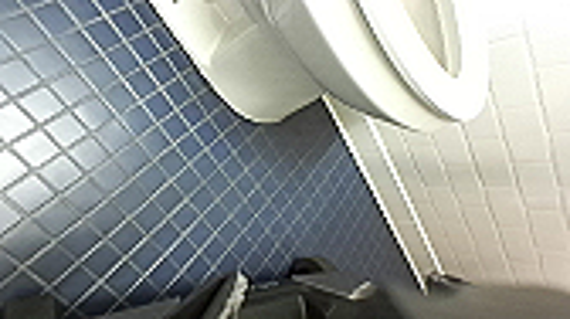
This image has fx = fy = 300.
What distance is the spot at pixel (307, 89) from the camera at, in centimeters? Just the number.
57.5

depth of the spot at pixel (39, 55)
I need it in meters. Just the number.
0.500

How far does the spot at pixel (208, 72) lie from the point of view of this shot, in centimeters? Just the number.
64.4

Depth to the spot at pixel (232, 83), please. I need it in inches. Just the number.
24.5

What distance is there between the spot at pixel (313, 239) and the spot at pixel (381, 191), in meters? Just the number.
0.339

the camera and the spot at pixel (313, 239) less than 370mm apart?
nope

